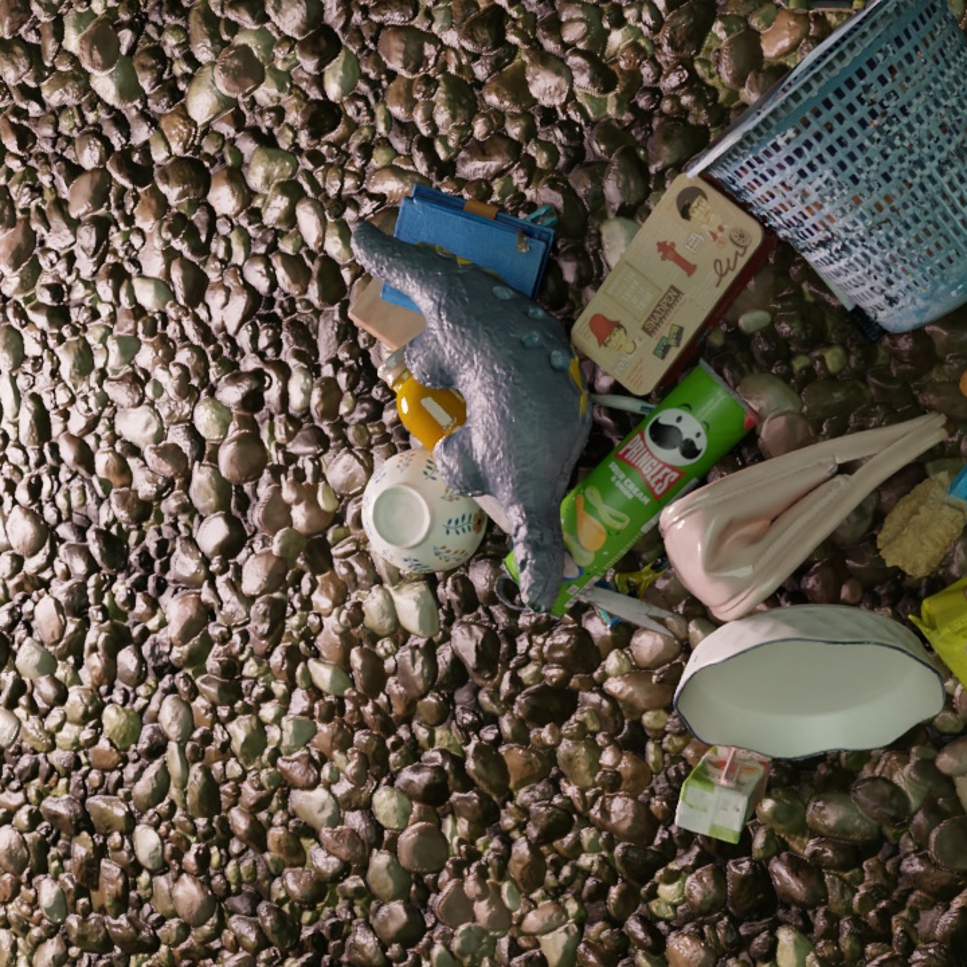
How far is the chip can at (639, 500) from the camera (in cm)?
100.1
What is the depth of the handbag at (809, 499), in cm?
92.3
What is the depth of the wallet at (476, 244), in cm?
104.2
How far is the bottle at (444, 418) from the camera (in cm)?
104.5
